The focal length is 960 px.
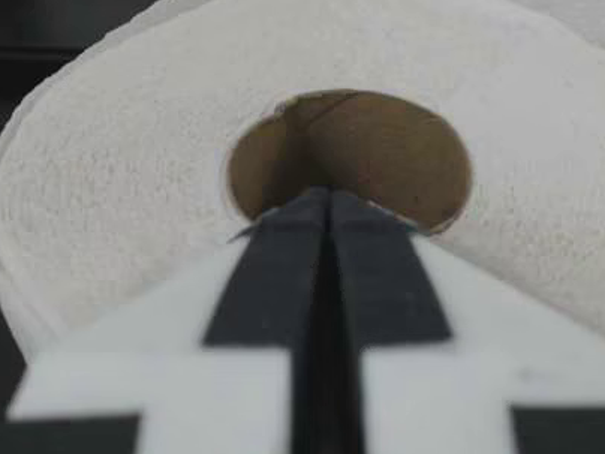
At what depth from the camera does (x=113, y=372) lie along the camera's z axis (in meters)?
0.07

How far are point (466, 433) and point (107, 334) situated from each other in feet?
0.10

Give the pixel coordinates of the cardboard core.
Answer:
[357,147]

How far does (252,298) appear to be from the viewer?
82 mm

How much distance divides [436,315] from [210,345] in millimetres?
18

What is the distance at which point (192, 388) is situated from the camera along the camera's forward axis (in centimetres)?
6.8

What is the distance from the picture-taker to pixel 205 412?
6.6 cm

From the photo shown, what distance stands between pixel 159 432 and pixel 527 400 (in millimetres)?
25

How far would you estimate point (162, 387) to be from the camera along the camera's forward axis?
68 millimetres

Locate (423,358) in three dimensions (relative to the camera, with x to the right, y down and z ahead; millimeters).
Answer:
(9, 10, 71)

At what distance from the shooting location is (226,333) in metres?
0.07

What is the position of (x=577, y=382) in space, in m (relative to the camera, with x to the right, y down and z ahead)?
(0.019, 0.011, 0.068)

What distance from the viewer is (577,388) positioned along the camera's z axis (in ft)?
0.22

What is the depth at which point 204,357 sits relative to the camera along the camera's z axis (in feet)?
0.23
